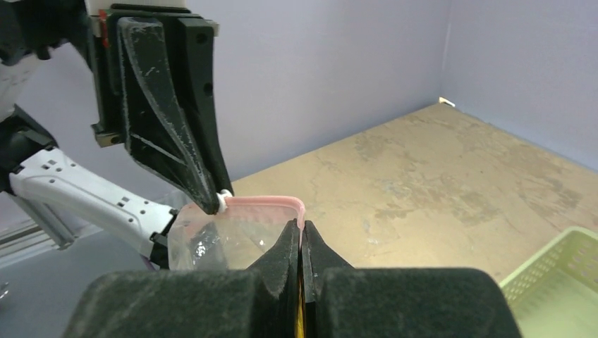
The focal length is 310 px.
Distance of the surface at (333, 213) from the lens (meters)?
0.608 m.
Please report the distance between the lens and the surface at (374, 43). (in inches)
29.4 in.
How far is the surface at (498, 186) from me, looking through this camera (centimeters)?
59.6 cm.
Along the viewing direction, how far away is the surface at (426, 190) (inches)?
24.4 in.
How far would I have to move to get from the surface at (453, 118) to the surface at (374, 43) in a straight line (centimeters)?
29.0 cm.
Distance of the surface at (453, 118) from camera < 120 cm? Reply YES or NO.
YES.
